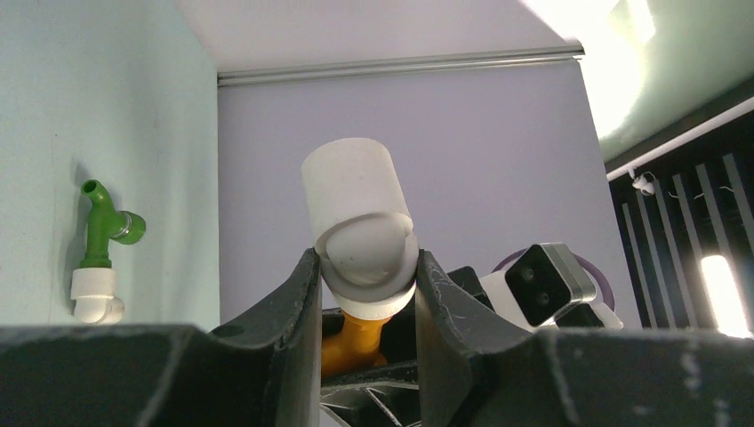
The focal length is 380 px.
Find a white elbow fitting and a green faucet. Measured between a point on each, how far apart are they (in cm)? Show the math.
White elbow fitting: pixel (100, 307), depth ≈ 38.3 cm
Green faucet: pixel (114, 224), depth ≈ 42.0 cm
Offset in the image plane ≈ 8.4 cm
Depth offset = 42.0 − 38.3 = 3.7 cm
Total distance = √(offset in the image plane² + depth offset²) = √(8.4² + 3.7²) = 9.2 cm
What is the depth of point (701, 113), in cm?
179.6
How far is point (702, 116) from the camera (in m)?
1.780
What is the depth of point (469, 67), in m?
1.017
